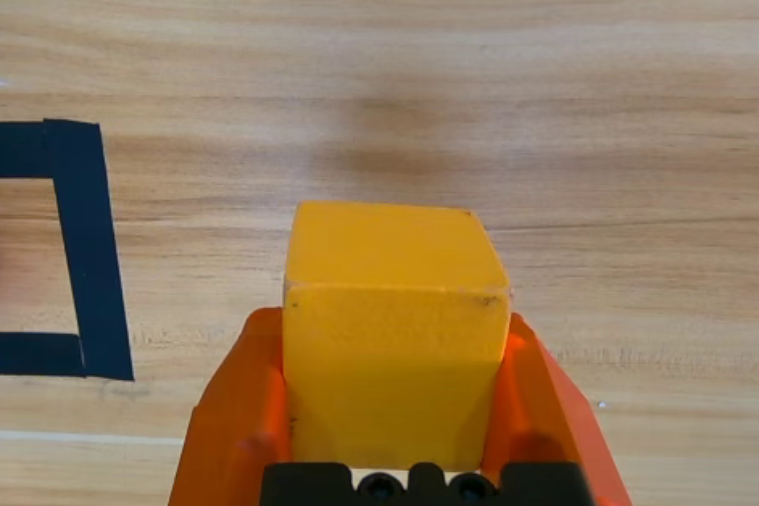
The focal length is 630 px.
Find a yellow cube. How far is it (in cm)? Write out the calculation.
Location: (395, 294)
Edges: (284, 331), (503, 341)
Span in pixels = √((503 - 284)² + (341 - 331)²) = 219 px
Actual span ≈ 4.0 cm
Distance from the camera = focal length × actual span / span in pixels = 630 × 4.0 / 219 = 11.5 cm
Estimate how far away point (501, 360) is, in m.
0.120
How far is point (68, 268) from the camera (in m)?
0.237
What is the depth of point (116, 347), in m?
0.249
